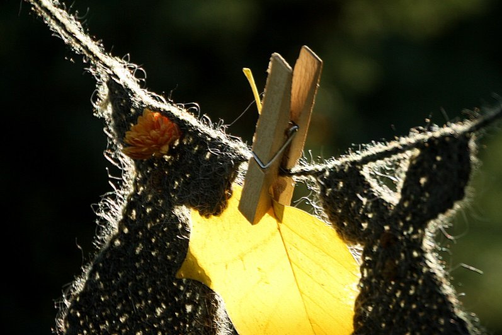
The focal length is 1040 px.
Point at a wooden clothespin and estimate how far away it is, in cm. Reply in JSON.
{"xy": [279, 132], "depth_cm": 38.6}
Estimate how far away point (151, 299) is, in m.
0.438
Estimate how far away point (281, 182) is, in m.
0.397
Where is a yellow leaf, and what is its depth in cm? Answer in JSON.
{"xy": [276, 279], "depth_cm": 40.7}
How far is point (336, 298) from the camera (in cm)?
39.8
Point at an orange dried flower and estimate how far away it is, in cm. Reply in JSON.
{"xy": [150, 136], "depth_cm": 41.2}
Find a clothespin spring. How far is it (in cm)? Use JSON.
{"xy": [279, 151], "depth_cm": 38.8}
